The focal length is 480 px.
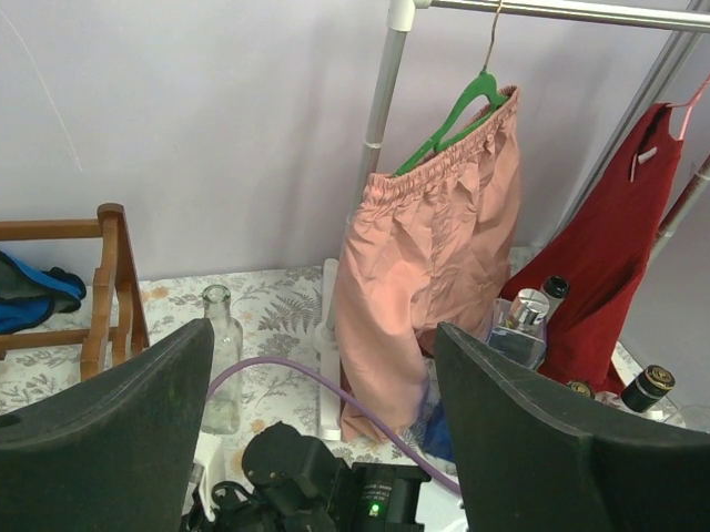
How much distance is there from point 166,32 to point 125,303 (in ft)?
1.15

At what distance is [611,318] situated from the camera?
1.891ft

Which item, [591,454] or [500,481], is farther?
[500,481]

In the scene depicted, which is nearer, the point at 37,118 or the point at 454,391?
the point at 454,391

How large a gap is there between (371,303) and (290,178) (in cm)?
36.5

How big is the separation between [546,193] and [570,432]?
1.05 meters

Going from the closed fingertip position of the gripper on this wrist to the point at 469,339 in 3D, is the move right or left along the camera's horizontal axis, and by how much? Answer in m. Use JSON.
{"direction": "right", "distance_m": 0.039}

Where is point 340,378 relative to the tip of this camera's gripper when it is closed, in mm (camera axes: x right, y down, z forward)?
(-15, 157, 600)

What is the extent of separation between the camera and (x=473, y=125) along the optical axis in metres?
0.58

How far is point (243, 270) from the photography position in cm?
89.8

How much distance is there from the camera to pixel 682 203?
0.71 meters

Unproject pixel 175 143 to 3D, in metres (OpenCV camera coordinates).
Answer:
(-0.261, -0.178, 0.682)

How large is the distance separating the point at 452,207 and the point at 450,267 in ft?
0.32

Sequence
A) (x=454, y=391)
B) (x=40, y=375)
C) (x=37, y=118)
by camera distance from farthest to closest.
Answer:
(x=40, y=375) → (x=37, y=118) → (x=454, y=391)

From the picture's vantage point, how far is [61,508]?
6.4 centimetres

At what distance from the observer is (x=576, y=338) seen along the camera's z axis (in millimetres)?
606

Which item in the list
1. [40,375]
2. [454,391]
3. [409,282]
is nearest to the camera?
[454,391]

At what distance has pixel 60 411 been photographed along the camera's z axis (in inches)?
2.99

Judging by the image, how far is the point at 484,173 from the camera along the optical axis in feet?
2.16

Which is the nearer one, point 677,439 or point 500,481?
point 677,439

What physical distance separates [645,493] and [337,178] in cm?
79.1

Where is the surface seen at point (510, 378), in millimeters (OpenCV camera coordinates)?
(32, 23, 98)

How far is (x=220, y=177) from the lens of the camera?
0.75m

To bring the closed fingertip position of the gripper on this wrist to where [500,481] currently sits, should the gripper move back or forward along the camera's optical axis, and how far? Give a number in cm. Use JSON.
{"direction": "back", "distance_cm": 5.5}

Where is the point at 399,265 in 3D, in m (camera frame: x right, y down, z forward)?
(0.051, -0.001, 0.553)

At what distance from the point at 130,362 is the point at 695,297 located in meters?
0.99

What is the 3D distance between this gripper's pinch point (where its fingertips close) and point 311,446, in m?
0.29
